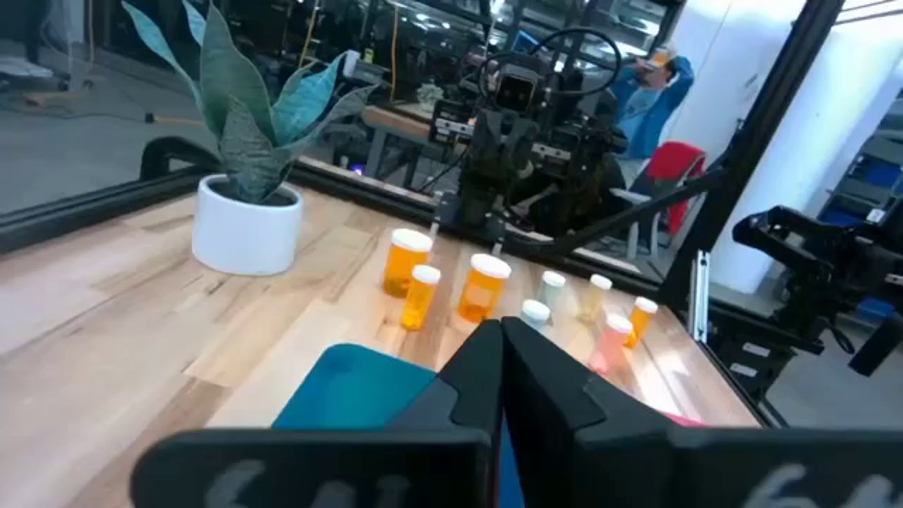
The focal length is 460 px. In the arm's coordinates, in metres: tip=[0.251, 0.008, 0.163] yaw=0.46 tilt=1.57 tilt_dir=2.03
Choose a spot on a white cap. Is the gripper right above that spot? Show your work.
White cap: pixel (487, 263)
Going straight down, the gripper lands: below the picture
Gap right in the picture: about 0.059 m
Gap up in the picture: about 0.375 m
Picture right, in the arm's axes = (cos(yaw), sin(yaw)) = (cos(0.46), sin(0.46)) = (0.896, 0.444)
Picture up, in the arm's axes = (-sin(yaw), cos(yaw)) = (-0.444, 0.896)
Move = gap right * picture right + gap up * picture up = 0.059 * (0.896, 0.444) + 0.375 * (-0.444, 0.896) = (-0.114, 0.362) m
Goal = tip + move = (0.251, 0.008) + (-0.114, 0.362) = (0.137, 0.370) m
Length of the move = sqrt((-0.114)^2 + 0.362^2) = 0.380 m
Lined up (within 0.02 m)? 0.380 >= 0.02, so no
